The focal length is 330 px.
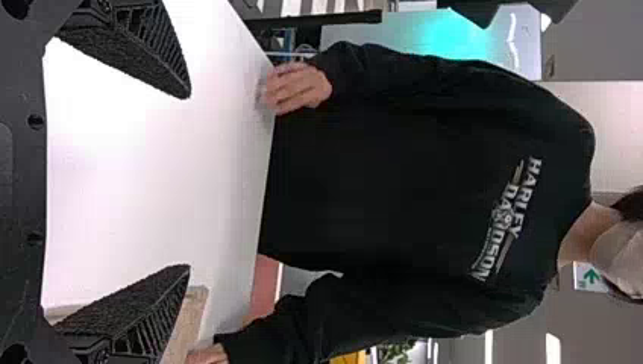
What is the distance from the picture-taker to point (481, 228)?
0.558 meters

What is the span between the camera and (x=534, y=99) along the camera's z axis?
572 mm

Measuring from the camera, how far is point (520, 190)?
55.4cm

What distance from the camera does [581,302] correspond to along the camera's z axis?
294.1 centimetres

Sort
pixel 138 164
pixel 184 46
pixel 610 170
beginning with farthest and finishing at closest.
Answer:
pixel 610 170
pixel 184 46
pixel 138 164

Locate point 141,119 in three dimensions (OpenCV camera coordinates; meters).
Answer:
(-0.173, -0.059, 0.314)

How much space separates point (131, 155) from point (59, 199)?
7.4cm

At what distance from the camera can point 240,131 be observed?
19.52 inches

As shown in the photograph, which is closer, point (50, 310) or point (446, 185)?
point (50, 310)

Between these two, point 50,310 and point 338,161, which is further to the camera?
point 338,161

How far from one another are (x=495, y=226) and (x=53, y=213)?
58.7cm

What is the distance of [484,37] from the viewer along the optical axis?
208.8 cm

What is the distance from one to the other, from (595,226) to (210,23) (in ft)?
2.287

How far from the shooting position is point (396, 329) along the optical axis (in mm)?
555

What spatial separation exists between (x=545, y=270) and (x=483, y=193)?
174 millimetres

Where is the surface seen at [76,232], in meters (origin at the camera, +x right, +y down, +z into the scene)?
(-0.194, 0.041, 0.257)

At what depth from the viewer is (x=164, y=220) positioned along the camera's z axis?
0.352 metres

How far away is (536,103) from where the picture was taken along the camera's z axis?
0.568 meters

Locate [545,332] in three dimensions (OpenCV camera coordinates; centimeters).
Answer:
(247.7, 168.9, 360.1)

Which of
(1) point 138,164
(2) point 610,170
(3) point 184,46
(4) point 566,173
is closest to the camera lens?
(1) point 138,164

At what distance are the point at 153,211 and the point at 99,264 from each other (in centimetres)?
7.3

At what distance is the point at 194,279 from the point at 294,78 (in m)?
0.340

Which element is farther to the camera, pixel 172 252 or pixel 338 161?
pixel 338 161
